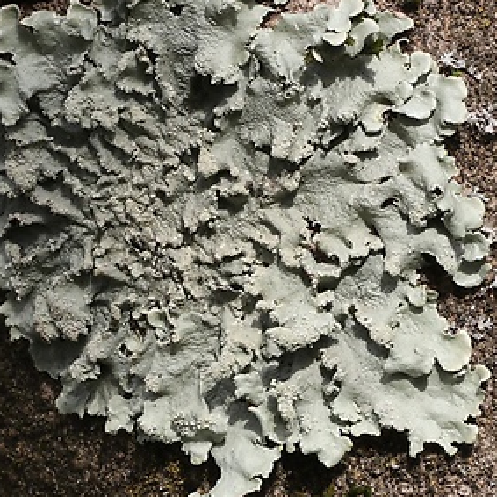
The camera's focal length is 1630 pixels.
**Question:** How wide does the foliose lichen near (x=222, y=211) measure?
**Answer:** Something like 6.5 cm.

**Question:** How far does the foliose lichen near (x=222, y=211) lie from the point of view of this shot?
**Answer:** About 21.4 cm from the camera.

